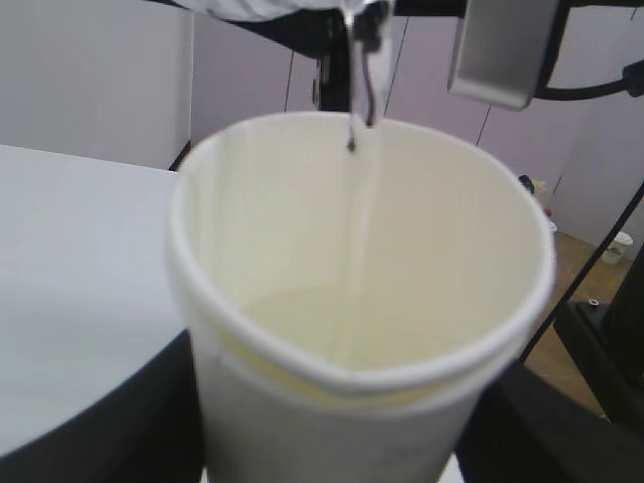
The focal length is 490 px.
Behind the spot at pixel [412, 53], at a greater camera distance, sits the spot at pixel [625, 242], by 303 millimeters.
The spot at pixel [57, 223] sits 381 millimeters from the camera.
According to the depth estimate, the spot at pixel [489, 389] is 89 millimeters from the camera.
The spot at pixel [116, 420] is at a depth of 76 millimeters.
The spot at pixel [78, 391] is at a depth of 255 millimeters.
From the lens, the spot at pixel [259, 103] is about 2006 millimeters away.
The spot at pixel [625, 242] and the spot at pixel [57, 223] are 2414 millimeters apart.
